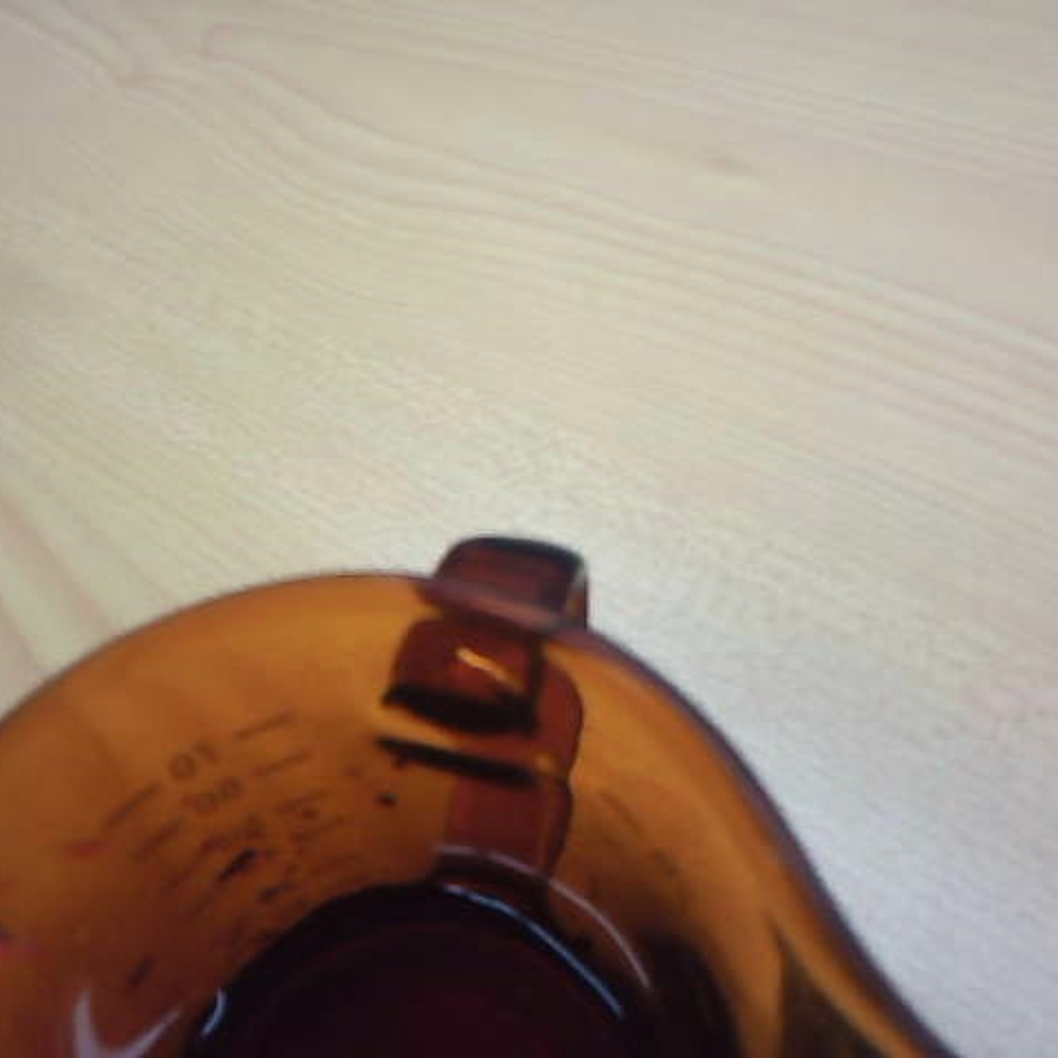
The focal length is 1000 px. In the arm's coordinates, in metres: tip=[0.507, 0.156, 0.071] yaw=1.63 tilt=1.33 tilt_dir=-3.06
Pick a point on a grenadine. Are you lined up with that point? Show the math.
Grenadine: at (424, 981)
Going straight down, the gripper lands at: (362, 915)
Gap right in the image ≈ 0.005 m
Gap up in the image ≈ -0.001 m
Image right, in the arm's axes = (cos(yaw), sin(yaw)) = (cos(1.63), sin(1.63)) = (-0.059, 0.998)
Image up, in the arm's axes = (-sin(yaw), cos(yaw)) = (-0.998, -0.059)
Move = gap right × image right + gap up × image up = 0.005 × (-0.059, 0.998) + (-0.001) × (-0.998, -0.059) = (0.001, 0.005) m
Goal = tip + move = (0.507, 0.156) + (0.001, 0.005) = (0.508, 0.161) m
Distance to move = √(0.001² + 0.005²) = 0.005 m
Lined up (within 0.02 m)? 0.005 < 0.02, so yes
